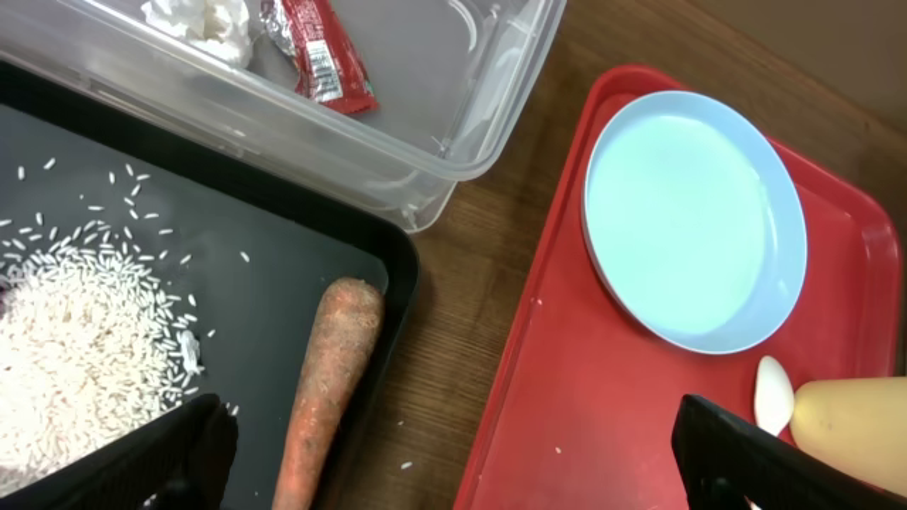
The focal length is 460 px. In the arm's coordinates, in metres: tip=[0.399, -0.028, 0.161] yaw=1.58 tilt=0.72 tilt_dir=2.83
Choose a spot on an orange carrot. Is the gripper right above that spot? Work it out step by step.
Orange carrot: at (329, 383)
Going straight down, the gripper lands at: (369, 381)
Error right in the image ~ -0.021 m
Error up in the image ~ 0.000 m
Image right, in the arm's axes = (cos(yaw), sin(yaw)) = (cos(1.58), sin(1.58)) = (-0.009, 1.000)
Image up, in the arm's axes = (-sin(yaw), cos(yaw)) = (-1.000, -0.009)
Move = error right * image right + error up * image up = -0.021 * (-0.009, 1.000) + 0.000 * (-1.000, -0.009) = (0.000, -0.021) m
Goal = tip + move = (0.399, -0.028) + (0.000, -0.021) = (0.399, -0.049) m
Distance to move = sqrt(0.000**2 + (-0.021)**2) = 0.021 m
Lined up (within 0.02 m)? 0.021 >= 0.02, so no
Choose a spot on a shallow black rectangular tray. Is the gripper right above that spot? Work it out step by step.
Shallow black rectangular tray: at (257, 241)
Going straight down, the gripper lands at: (369, 381)
Error right in the image ~ -0.065 m
Error up in the image ~ 0.076 m
Image right, in the arm's axes = (cos(yaw), sin(yaw)) = (cos(1.58), sin(1.58)) = (-0.009, 1.000)
Image up, in the arm's axes = (-sin(yaw), cos(yaw)) = (-1.000, -0.009)
Move = error right * image right + error up * image up = -0.065 * (-0.009, 1.000) + 0.076 * (-1.000, -0.009) = (-0.075, -0.066) m
Goal = tip + move = (0.399, -0.028) + (-0.075, -0.066) = (0.324, -0.094) m
Distance to move = sqrt((-0.075)**2 + (-0.066)**2) = 0.100 m
Lined up (within 0.02 m)? 0.100 >= 0.02, so no
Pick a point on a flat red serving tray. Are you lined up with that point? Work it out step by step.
Flat red serving tray: at (567, 412)
Going straight down, the gripper lands at: (369, 381)
Error right in the image ~ 0.123 m
Error up in the image ~ -0.020 m
Image right, in the arm's axes = (cos(yaw), sin(yaw)) = (cos(1.58), sin(1.58)) = (-0.009, 1.000)
Image up, in the arm's axes = (-sin(yaw), cos(yaw)) = (-1.000, -0.009)
Move = error right * image right + error up * image up = 0.123 * (-0.009, 1.000) + (-0.020) * (-1.000, -0.009) = (0.019, 0.123) m
Goal = tip + move = (0.399, -0.028) + (0.019, 0.123) = (0.418, 0.095) m
Distance to move = sqrt(0.019**2 + 0.123**2) = 0.124 m
Lined up (within 0.02 m)? 0.124 >= 0.02, so no
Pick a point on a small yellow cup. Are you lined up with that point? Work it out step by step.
Small yellow cup: at (851, 427)
Going straight down, the gripper lands at: (369, 381)
Error right in the image ~ 0.298 m
Error up in the image ~ -0.028 m
Image right, in the arm's axes = (cos(yaw), sin(yaw)) = (cos(1.58), sin(1.58)) = (-0.009, 1.000)
Image up, in the arm's axes = (-sin(yaw), cos(yaw)) = (-1.000, -0.009)
Move = error right * image right + error up * image up = 0.298 * (-0.009, 1.000) + (-0.028) * (-1.000, -0.009) = (0.025, 0.298) m
Goal = tip + move = (0.399, -0.028) + (0.025, 0.298) = (0.424, 0.270) m
Distance to move = sqrt(0.025**2 + 0.298**2) = 0.299 m
Lined up (within 0.02 m)? 0.299 >= 0.02, so no
